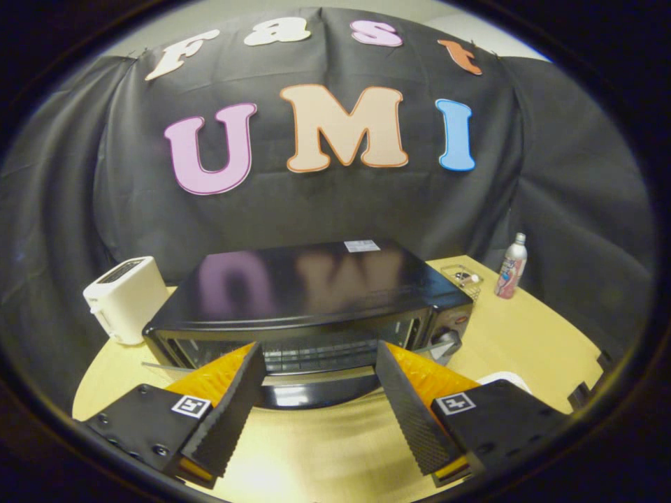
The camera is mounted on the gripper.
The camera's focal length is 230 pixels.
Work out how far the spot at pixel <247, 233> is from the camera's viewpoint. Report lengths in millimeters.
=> 629 mm
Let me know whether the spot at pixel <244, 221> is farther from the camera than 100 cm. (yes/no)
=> no
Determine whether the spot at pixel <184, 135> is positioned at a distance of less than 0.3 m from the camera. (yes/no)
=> no
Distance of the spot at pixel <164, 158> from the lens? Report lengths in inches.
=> 19.1 in
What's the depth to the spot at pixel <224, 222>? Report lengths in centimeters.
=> 60.4 cm
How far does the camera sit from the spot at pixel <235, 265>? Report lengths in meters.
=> 0.289 m
